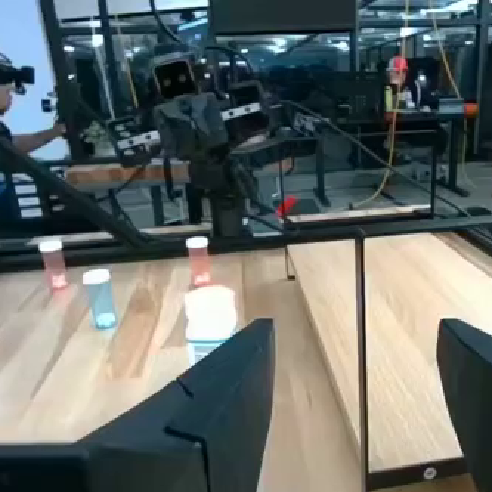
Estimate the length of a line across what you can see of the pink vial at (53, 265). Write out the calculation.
Actual size ≈ 6.4 cm
Edge pixels: (49, 241), (58, 288)
Size in the image = √((58 − 49)² + (288 − 241)²) = 48 px
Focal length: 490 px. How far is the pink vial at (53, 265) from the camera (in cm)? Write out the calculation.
Distance = focal length × actual size / size in the image = 490 × 6.4 / 48 = 65.3 cm
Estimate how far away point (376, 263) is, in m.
0.551
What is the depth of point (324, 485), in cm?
30.6
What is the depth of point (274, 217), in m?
0.814
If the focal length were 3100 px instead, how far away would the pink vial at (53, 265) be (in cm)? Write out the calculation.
Distance = focal length × actual size / size in the image = 3100 × 6.4 / 48 = 413.3 cm
